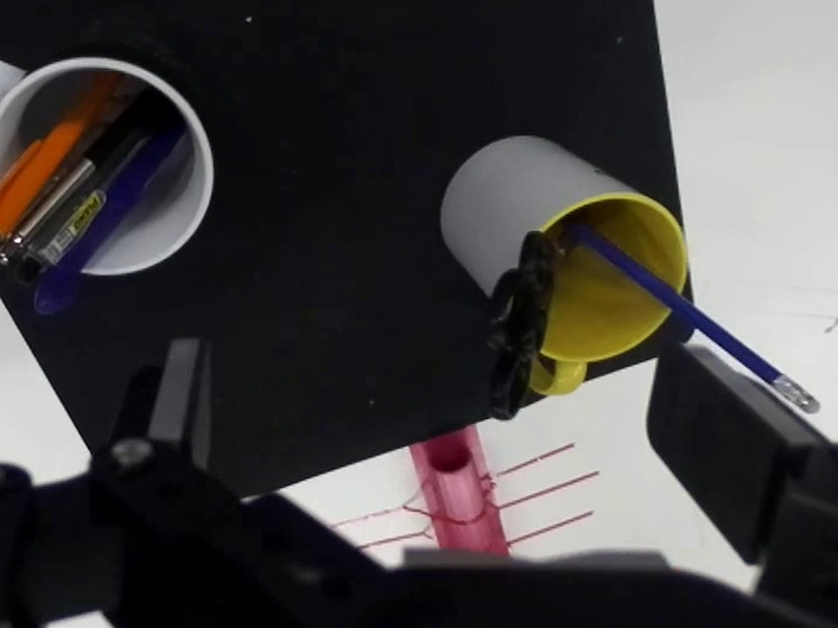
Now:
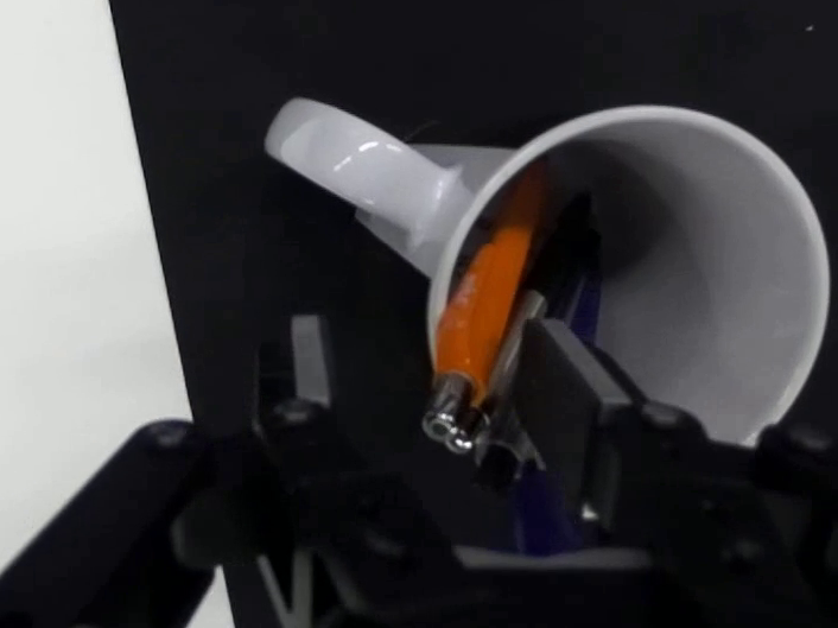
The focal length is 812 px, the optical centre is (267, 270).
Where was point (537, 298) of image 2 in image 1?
[86, 165]
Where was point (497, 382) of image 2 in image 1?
[36, 223]
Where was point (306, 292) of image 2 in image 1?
hidden
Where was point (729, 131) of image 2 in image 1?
[113, 69]
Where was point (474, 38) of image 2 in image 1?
out of view
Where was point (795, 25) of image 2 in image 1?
out of view
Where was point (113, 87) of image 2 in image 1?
out of view
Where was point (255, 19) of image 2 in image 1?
out of view
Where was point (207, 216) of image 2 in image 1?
out of view
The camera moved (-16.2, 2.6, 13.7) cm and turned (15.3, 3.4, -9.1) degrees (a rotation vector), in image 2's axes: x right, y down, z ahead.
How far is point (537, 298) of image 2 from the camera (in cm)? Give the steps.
Match in image 1: (86, 165)
Lens distortion: small
Without the rotation = (86, 165) rotated by (-15.3, -3.4, 9.1) degrees = (37, 351)
Disparity in x = 37 − 537 = -500 px
Pixels from centre = 37 − 267 = -230 px
Depth = (focal length × move right − pixels from centre × move ahead) / disparity = (812 × (-16.2) − (-230) × 13.7) / (-500) = (-13154.4 − (-3151)) / (-500) = -10003.4 / (-500) = 20.0 cm
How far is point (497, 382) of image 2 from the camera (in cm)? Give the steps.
Match in image 1: (36, 223)
Lens distortion: small
Without the rotation = (36, 223) rotated by (-15.3, -3.4, 9.1) degrees = (-28, 401)
Disparity in x = -28 − 497 = -525 px
Pixels from centre = -28 − 267 = -295 px
Depth = (focal length × move right − pixels from centre × move ahead) / disparity = (812 × (-16.2) − (-295) × 13.7) / (-525) = (-13154.4 − (-4041.5)) / (-525) = -9112.9 / (-525) = 17.4 cm
